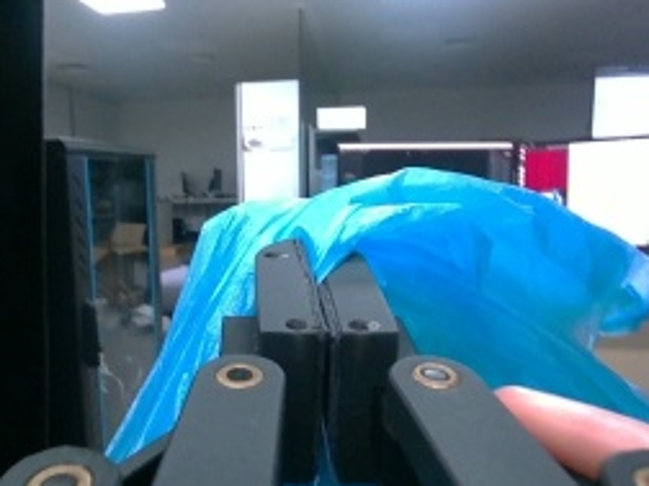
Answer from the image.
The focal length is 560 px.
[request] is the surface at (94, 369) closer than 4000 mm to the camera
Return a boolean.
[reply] True
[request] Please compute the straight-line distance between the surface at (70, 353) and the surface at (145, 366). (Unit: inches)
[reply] About 20.8 in
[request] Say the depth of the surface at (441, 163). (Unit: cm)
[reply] About 202.8 cm
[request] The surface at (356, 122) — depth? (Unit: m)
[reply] About 5.229 m
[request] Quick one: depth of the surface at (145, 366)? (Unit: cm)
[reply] About 192.0 cm
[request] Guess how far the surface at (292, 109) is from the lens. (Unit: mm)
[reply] About 5046 mm
